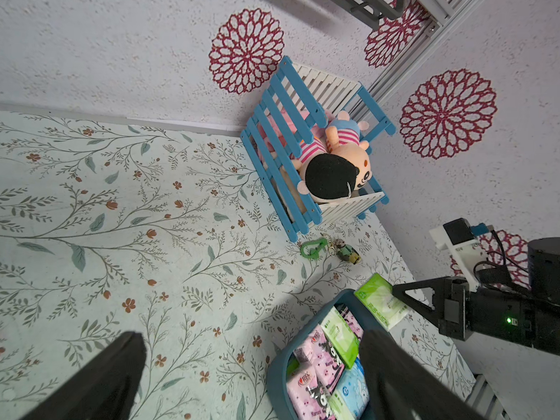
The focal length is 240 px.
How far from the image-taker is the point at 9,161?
317 millimetres

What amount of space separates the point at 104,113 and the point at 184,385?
0.491 metres

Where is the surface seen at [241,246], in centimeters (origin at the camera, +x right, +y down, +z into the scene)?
(-7.7, 6.6, 46.4)

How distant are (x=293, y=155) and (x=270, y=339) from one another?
34.2cm

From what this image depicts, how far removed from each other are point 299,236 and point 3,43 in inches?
23.10

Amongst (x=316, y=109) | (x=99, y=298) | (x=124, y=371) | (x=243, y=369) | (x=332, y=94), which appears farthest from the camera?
(x=332, y=94)

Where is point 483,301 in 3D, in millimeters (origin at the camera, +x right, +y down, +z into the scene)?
(267, 113, 346)

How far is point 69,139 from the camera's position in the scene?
1.253 feet

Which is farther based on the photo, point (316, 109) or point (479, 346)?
point (479, 346)

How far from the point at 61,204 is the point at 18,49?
235 mm

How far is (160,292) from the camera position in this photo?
34.6 centimetres

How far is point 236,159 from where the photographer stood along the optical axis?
0.580m

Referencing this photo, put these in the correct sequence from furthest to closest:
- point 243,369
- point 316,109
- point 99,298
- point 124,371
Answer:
point 316,109 → point 243,369 → point 99,298 → point 124,371

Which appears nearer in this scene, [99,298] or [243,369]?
[99,298]

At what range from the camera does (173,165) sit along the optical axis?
18.52 inches

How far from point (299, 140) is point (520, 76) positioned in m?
0.500

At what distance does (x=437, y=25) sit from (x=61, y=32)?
80.7 cm

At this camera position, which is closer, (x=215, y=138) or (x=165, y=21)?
(x=165, y=21)

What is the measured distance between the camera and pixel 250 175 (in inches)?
22.74

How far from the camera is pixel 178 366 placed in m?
0.314

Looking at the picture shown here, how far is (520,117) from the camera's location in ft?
1.867

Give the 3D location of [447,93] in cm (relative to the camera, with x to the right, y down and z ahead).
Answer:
(42.7, -28.1, 65.6)

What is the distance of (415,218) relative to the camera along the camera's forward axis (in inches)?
29.37
